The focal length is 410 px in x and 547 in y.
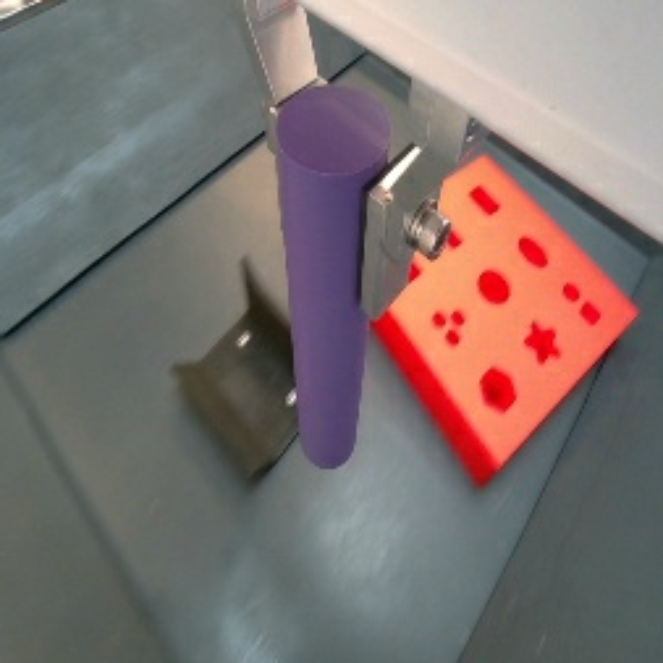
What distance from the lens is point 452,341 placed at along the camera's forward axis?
0.429m

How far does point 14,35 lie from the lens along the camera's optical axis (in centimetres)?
43.6

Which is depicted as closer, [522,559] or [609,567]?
[609,567]

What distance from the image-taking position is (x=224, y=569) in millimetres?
363

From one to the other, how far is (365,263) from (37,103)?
19.72 inches

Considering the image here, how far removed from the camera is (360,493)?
0.399m

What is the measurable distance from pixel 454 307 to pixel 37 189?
1.553 feet

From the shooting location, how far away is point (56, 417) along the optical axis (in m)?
0.409

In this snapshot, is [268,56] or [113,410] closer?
[268,56]

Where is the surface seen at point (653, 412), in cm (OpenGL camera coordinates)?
(30.9, -5.8, -39.6)

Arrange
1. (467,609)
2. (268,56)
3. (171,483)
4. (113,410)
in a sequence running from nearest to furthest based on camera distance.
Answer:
1. (268,56)
2. (467,609)
3. (171,483)
4. (113,410)

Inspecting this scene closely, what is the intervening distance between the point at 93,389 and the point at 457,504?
1.261ft

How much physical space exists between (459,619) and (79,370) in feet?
1.382

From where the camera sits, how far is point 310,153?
114mm

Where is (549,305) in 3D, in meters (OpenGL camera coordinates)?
(0.236, 0.022, -0.446)

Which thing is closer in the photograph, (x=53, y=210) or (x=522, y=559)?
(x=522, y=559)

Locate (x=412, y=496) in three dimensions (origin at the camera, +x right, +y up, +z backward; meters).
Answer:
(0.079, -0.121, -0.402)

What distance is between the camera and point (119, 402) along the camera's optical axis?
420 mm

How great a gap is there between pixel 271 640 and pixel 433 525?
0.167m

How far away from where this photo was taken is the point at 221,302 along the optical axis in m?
0.478

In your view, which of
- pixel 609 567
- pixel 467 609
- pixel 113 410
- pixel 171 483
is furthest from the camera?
pixel 113 410

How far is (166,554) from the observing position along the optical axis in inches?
14.38

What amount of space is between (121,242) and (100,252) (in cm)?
2.7
